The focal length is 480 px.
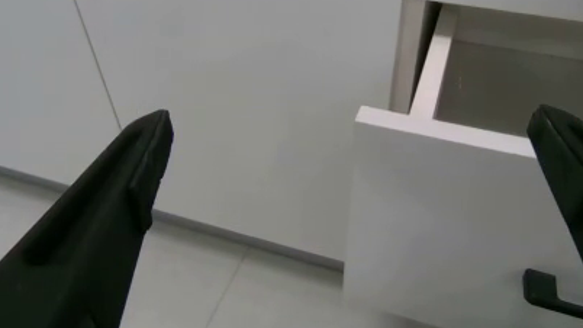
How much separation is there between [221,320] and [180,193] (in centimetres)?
20.3

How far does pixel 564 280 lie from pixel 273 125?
0.350 metres

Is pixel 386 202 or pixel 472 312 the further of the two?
pixel 472 312

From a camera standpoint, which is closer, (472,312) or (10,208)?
(472,312)

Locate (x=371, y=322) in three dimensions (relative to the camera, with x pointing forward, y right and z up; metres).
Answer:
(0.716, 0.121, -0.239)

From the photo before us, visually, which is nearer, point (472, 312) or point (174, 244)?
point (472, 312)

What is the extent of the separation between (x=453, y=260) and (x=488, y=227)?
4.5 centimetres

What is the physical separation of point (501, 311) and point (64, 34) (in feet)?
1.862

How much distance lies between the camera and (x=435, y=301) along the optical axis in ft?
1.263

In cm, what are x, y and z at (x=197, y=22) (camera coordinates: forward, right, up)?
(51.4, -10.0, 15.3)

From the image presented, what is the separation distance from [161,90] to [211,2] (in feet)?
0.494

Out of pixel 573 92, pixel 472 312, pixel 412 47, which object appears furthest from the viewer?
pixel 573 92

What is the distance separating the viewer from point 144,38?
553 mm

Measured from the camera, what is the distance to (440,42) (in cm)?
43.0

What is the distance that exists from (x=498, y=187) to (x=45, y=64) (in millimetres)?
589

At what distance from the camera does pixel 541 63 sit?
615 millimetres

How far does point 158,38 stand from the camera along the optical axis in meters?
0.546

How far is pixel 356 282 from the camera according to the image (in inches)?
15.78

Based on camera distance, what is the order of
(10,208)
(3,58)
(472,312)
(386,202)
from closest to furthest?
1. (386,202)
2. (472,312)
3. (3,58)
4. (10,208)

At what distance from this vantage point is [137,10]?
1.743 feet

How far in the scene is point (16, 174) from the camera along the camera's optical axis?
3.090 ft

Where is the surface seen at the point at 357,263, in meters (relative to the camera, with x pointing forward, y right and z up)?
(0.383, 0.053, -0.080)

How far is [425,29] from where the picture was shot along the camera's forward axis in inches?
17.77
